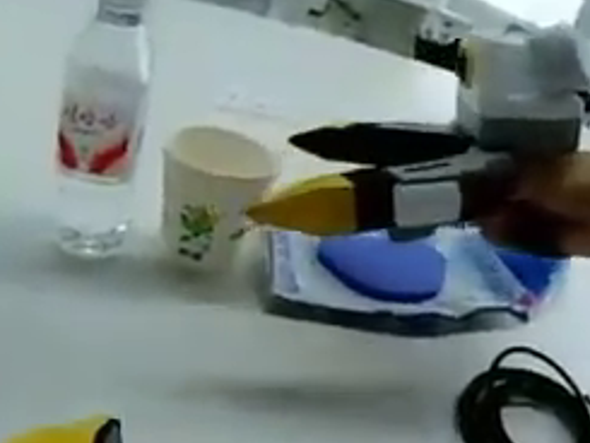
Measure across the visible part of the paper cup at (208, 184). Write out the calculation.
Actual span ≈ 9.1 cm
Endpoints: (172, 256), (235, 133)
Apparent span = √((235 − 172)² + (256 − 133)²) = 138 px
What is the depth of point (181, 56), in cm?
68.5
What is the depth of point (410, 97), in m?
0.909
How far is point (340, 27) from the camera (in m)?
4.983
